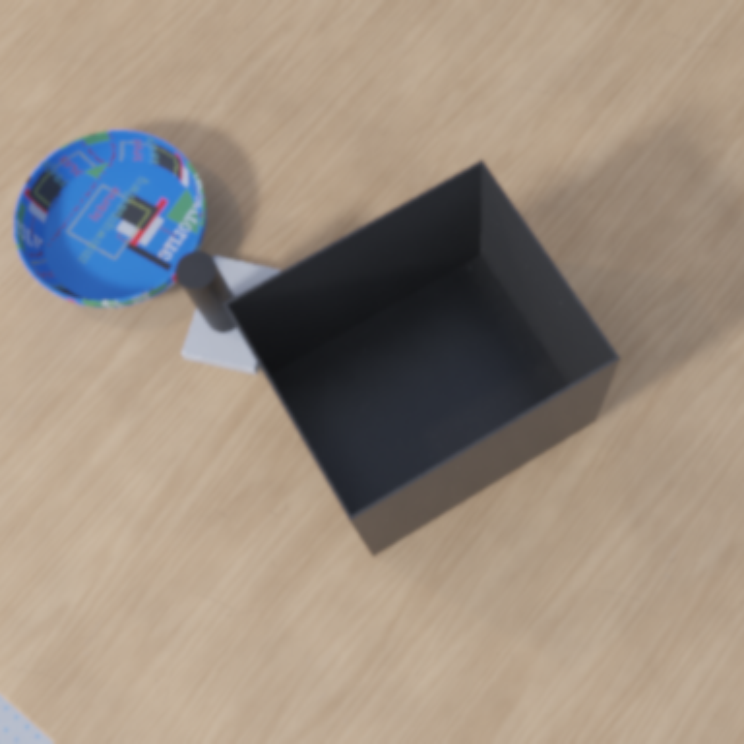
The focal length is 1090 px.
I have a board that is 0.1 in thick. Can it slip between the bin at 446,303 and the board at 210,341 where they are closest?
Yep.

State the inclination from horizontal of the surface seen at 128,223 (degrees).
0 deg.

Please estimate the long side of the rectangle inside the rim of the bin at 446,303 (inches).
5.4 in.

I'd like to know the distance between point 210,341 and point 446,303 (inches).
5.2 in.

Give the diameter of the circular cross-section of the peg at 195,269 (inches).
0.8 in.

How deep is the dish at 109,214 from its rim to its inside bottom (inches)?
0.8 in.

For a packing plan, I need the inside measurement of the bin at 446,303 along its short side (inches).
4.5 in.

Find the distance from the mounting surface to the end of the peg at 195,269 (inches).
2.5 in.

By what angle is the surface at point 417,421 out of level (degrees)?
0 deg.

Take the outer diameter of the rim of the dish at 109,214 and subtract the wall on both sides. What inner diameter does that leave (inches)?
4.0 in.

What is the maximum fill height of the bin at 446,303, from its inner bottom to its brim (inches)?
4.2 in.

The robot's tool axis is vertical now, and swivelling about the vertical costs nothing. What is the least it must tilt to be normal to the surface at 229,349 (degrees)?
0 deg.

